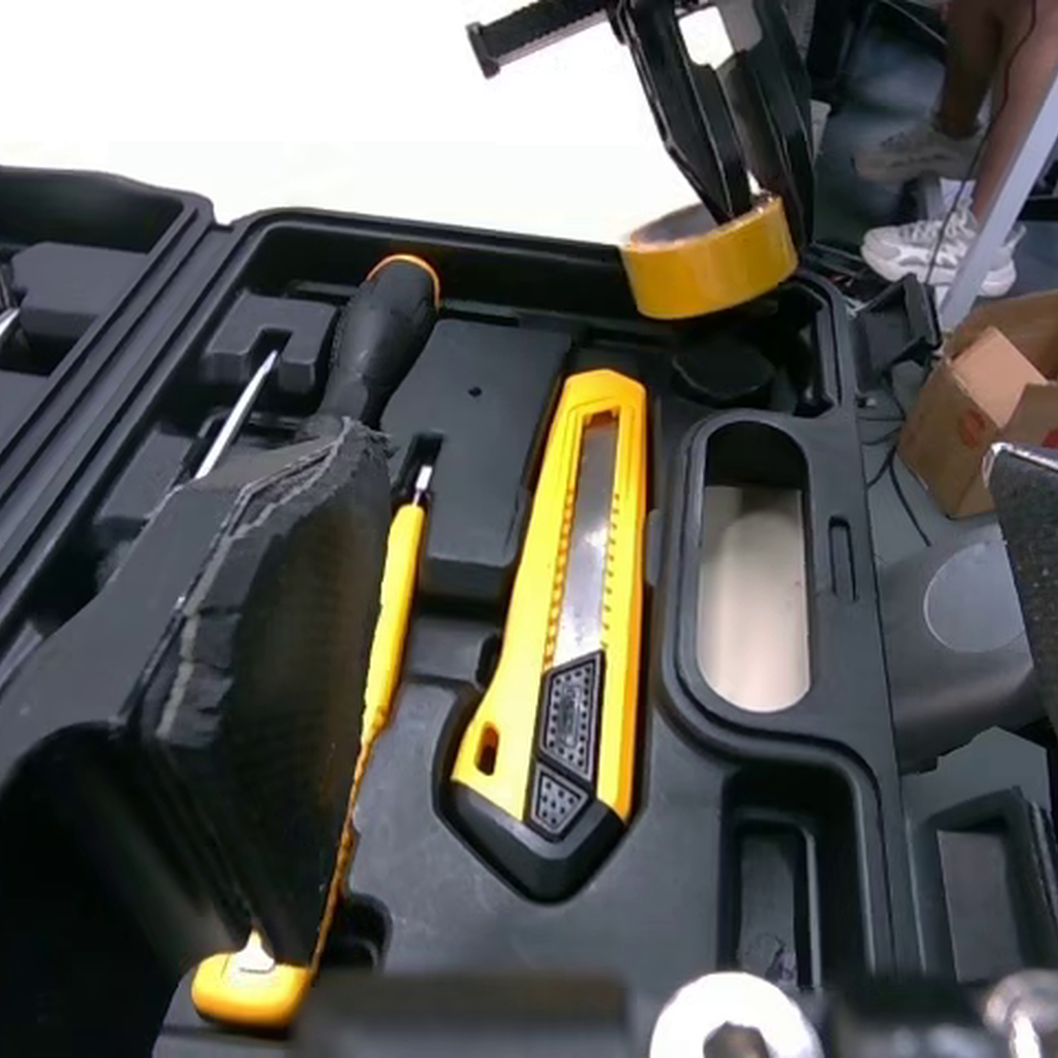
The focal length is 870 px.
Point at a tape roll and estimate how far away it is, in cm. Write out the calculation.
Position in the image: (693, 265)
Edge pixels: (629, 282), (788, 232)
Size in the image = √((788 − 629)² + (282 − 232)²) = 167 px
Real size ≈ 4.5 cm
Distance = focal length × real size / size in the image = 870 × 4.5 / 167 = 23.4 cm
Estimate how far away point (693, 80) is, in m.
0.224
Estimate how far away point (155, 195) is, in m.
0.267
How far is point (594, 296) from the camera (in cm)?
27.1
